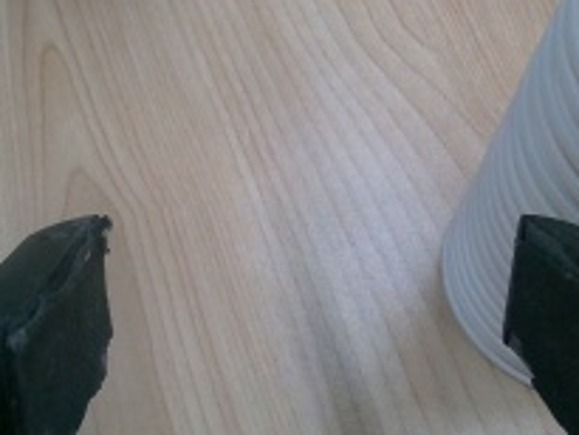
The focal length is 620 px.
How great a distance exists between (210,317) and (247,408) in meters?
0.028

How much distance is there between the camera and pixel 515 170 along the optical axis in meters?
0.126

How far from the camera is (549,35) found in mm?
113

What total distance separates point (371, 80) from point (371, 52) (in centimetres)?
1.3

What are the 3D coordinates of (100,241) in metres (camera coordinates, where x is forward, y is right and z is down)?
(0.097, -0.030, 0.004)

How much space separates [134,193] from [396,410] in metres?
0.103

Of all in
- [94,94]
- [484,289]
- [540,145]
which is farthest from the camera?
[94,94]

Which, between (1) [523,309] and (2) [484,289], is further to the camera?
(2) [484,289]

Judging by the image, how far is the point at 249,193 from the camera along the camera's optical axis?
0.196 meters

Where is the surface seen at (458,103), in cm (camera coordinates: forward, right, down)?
(21.2, 5.7, -3.9)

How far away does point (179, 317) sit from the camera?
17.6 cm

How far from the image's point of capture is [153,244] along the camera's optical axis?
0.615 ft

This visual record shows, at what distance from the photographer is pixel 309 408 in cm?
16.5

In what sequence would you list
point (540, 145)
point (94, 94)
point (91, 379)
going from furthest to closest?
point (94, 94) → point (540, 145) → point (91, 379)

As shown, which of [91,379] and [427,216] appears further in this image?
[427,216]

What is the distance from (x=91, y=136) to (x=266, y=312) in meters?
0.087

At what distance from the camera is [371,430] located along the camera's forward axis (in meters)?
0.162

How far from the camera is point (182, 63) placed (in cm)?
22.1

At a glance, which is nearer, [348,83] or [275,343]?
[275,343]

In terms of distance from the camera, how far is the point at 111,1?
0.237 metres

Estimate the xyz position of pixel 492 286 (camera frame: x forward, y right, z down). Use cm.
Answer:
(14.5, 4.7, 1.6)

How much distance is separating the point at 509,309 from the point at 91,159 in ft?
0.487

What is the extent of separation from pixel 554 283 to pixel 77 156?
0.162 meters
